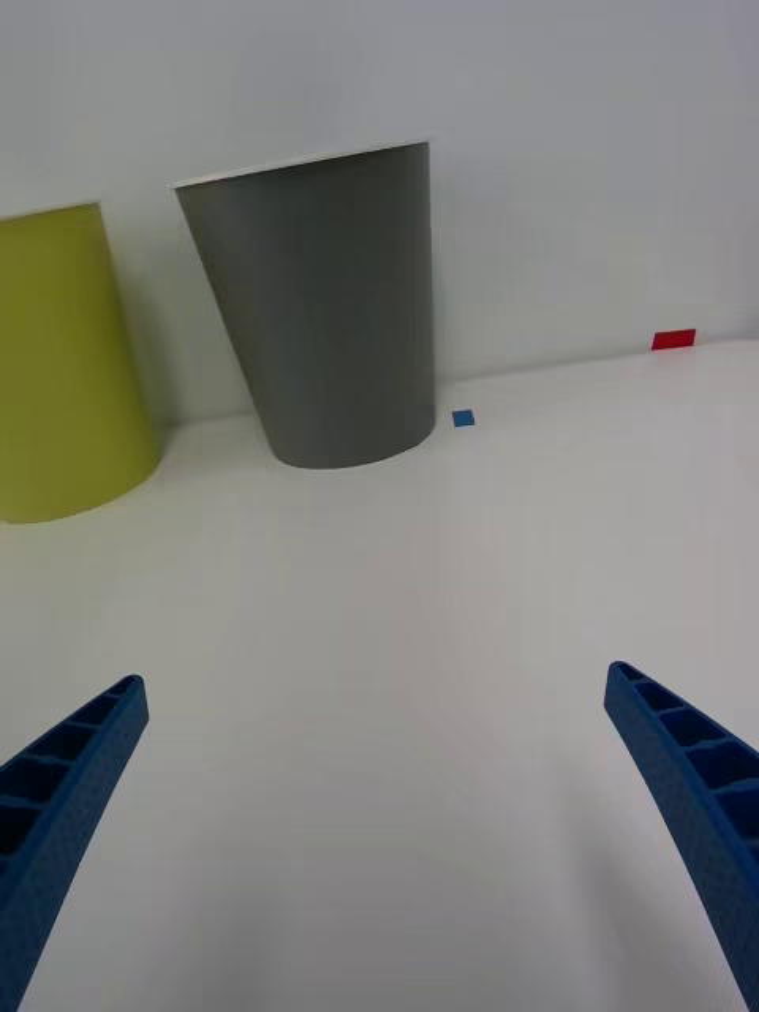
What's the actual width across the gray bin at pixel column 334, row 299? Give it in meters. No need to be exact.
Something like 0.17 m.

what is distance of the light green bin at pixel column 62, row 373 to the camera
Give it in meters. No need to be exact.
Close to 0.48 m.

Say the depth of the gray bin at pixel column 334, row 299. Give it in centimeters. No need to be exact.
Its depth is about 45 cm.

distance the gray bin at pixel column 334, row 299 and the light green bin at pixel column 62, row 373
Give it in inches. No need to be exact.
I'd say 9 in.

